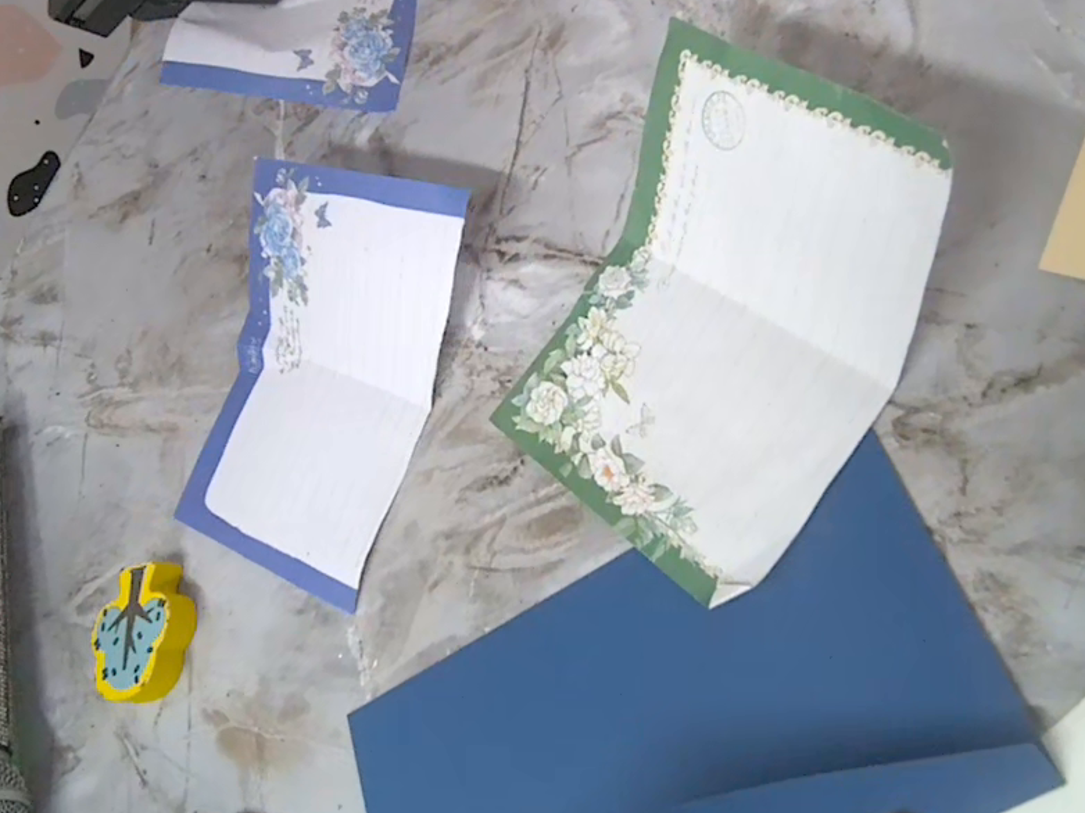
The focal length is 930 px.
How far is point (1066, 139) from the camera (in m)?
0.304
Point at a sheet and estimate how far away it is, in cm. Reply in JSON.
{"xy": [705, 389], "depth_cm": 33.5}
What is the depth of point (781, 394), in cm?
32.1
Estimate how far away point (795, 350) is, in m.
0.323
